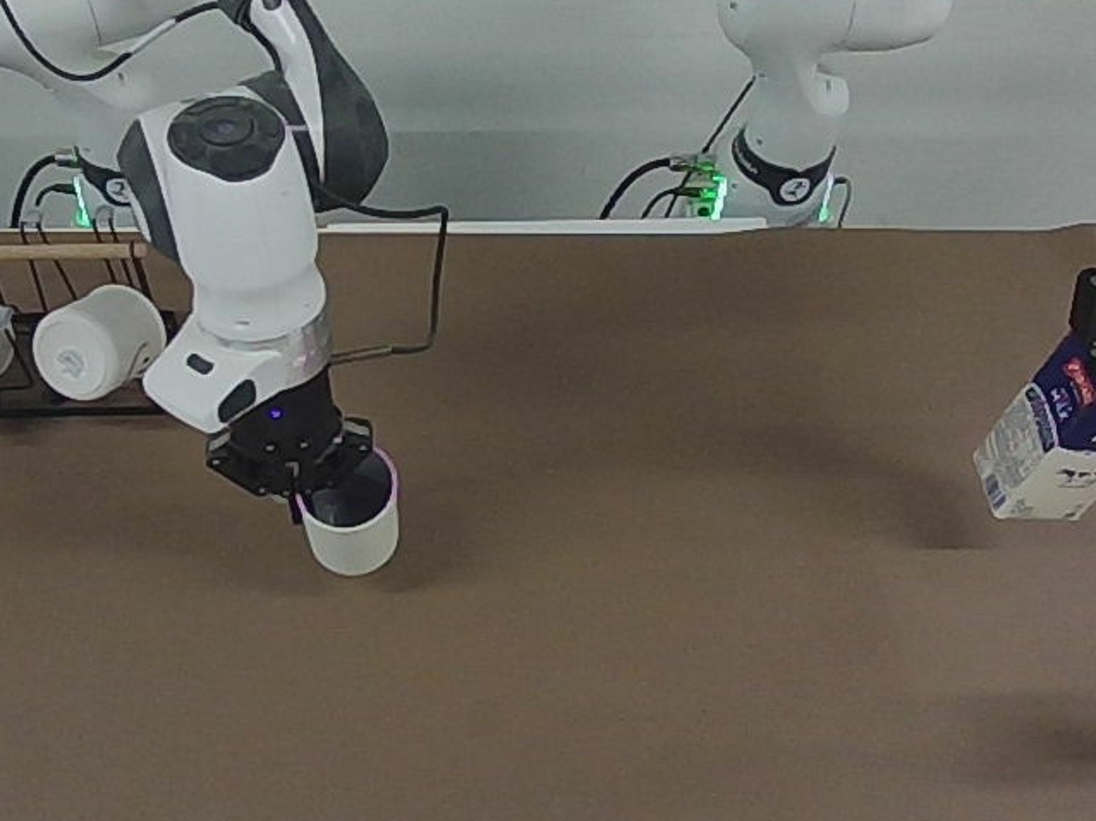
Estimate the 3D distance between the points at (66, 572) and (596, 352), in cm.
58.1
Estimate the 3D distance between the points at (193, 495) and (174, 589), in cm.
10.4
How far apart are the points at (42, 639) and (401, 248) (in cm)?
58.5
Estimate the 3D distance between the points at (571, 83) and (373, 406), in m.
0.973
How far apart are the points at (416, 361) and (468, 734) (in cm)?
41.5
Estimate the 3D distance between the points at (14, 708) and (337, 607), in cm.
28.6
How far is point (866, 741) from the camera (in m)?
0.898
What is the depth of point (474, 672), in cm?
92.5
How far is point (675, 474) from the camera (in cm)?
105.4
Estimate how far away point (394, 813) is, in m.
0.856
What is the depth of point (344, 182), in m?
0.726
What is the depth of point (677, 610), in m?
0.965
